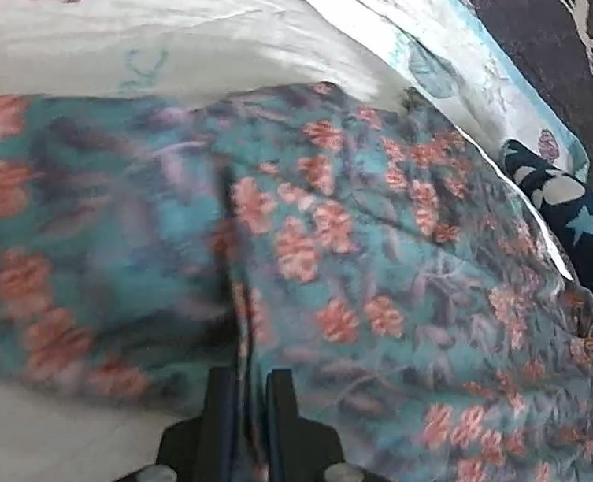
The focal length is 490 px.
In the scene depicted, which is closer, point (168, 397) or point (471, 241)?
point (168, 397)

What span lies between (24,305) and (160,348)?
40 mm

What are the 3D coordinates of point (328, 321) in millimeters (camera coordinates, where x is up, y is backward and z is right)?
(-27, -164, 11)

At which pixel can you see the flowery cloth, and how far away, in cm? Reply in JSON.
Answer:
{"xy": [351, 270], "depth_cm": 18.6}

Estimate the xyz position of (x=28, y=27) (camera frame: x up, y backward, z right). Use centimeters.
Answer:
(11.5, -20.9, -13.8)

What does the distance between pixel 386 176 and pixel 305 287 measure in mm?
100

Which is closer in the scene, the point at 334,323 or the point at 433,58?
the point at 334,323

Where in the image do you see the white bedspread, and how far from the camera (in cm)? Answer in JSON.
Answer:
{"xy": [131, 27], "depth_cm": 23.9}

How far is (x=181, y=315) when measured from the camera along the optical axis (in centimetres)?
13.2

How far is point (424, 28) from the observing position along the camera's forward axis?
2.128 feet

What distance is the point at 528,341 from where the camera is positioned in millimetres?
278

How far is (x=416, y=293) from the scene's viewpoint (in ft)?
0.68

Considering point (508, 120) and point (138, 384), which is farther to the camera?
point (508, 120)

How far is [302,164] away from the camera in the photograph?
0.656 ft

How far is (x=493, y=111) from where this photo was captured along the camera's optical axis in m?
0.75

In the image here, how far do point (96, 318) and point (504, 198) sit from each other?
349mm

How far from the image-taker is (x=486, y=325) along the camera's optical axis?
9.45 inches

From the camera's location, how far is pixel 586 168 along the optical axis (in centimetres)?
97.6

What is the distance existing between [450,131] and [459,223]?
106mm
